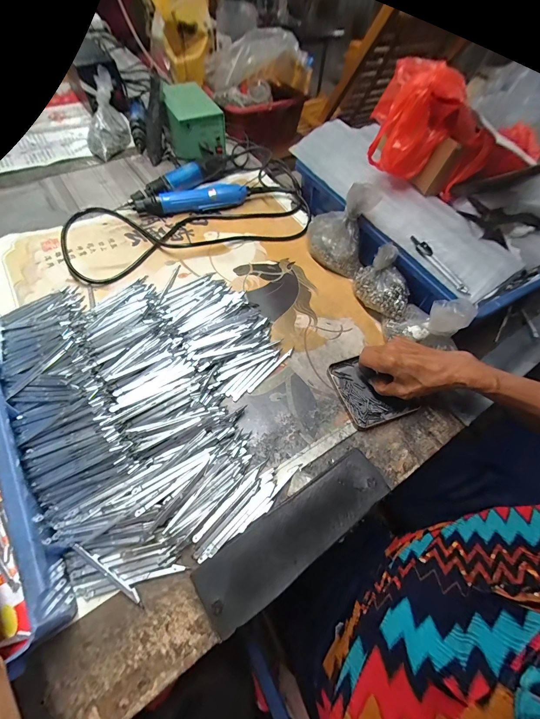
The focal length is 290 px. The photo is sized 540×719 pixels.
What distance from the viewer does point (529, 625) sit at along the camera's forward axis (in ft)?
0.587

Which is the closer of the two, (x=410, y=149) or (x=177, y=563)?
(x=177, y=563)

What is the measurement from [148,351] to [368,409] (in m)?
0.290

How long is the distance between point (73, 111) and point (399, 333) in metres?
1.044

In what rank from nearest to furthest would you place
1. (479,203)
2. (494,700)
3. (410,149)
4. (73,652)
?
(494,700) → (73,652) → (479,203) → (410,149)

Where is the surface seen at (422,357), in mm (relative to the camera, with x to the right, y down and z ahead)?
(174, -2, 336)

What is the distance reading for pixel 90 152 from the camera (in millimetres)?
695

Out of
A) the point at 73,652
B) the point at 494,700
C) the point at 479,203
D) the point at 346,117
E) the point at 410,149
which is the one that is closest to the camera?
the point at 494,700

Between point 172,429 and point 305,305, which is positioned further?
point 305,305

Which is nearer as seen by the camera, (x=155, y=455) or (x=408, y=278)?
(x=155, y=455)

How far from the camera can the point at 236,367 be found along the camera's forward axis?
15.67 inches

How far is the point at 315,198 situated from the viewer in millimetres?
582

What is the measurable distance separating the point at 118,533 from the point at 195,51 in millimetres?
1246

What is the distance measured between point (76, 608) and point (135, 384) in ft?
0.694

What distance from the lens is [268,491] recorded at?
12.47 inches

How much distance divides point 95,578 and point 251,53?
1.284 metres

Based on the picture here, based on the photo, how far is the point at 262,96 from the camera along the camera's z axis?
36.31 inches

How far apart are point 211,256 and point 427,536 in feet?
1.668

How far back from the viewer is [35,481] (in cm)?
29.0

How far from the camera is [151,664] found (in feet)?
0.820

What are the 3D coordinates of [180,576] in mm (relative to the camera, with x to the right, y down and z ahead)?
(-86, 208, 283)

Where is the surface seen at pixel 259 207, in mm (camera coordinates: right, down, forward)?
(-21, -312, 605)

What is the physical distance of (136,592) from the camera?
0.884 ft
